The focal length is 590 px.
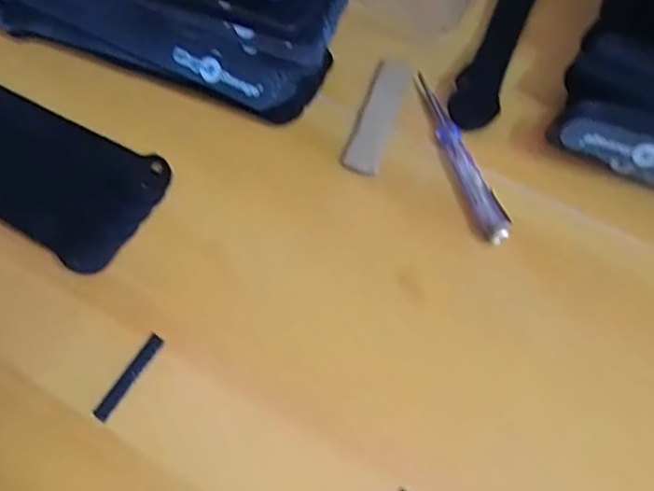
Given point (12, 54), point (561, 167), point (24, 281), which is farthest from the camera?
point (12, 54)

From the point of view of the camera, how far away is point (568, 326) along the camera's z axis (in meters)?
0.34

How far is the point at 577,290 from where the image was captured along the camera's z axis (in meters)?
0.34

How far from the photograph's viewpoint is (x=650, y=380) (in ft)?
1.03

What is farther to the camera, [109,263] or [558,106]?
[558,106]

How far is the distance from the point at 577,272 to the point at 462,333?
7.5 centimetres

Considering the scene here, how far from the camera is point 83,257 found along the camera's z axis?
32.0 centimetres

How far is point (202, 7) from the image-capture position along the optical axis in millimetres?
311

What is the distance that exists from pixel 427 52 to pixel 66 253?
9.77 inches

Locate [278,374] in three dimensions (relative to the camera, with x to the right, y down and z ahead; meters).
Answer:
(-0.030, 0.079, 0.364)

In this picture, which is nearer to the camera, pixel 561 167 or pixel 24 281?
pixel 24 281

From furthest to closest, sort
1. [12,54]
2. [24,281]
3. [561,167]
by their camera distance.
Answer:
1. [12,54]
2. [561,167]
3. [24,281]

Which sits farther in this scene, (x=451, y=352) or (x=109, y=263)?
(x=451, y=352)

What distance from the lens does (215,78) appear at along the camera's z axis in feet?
1.14

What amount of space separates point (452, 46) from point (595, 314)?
187mm

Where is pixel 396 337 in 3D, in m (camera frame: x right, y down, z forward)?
(0.044, 0.058, 0.371)

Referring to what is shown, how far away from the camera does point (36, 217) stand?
13.16 inches

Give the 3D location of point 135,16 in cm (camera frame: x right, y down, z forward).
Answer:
(-11.0, -13.2, 34.2)

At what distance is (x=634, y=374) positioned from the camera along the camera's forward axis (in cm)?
31.7

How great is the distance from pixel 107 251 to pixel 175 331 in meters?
0.06

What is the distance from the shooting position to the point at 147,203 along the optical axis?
1.085 ft

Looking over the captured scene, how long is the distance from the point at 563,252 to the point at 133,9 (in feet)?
0.93
